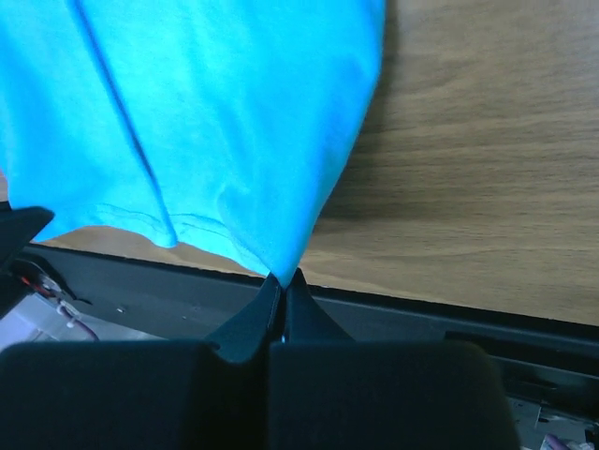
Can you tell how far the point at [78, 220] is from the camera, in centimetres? 22.8
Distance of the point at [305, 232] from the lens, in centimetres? 13.6
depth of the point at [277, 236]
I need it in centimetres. 14.2
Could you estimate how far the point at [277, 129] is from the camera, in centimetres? 13.3
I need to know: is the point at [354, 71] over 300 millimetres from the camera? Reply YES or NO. NO.
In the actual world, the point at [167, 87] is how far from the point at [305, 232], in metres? 0.081
